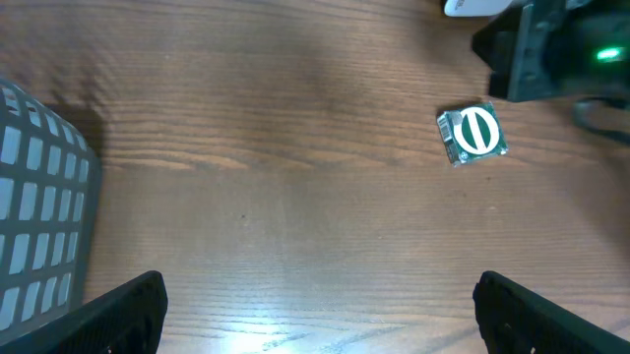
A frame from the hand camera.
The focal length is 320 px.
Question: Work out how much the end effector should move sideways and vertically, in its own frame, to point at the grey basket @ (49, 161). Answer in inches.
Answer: left: 8.3 inches; down: 1.0 inches

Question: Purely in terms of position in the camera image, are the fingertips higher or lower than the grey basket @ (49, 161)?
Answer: lower

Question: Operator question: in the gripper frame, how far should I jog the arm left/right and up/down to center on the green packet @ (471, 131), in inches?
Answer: right: 7.2 inches; down: 1.8 inches

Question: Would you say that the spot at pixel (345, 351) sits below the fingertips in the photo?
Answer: yes

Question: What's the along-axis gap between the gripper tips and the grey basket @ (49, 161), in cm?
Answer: approx. 15.7 centimeters

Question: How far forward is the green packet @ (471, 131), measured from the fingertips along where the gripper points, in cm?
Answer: approx. 29.9 centimeters

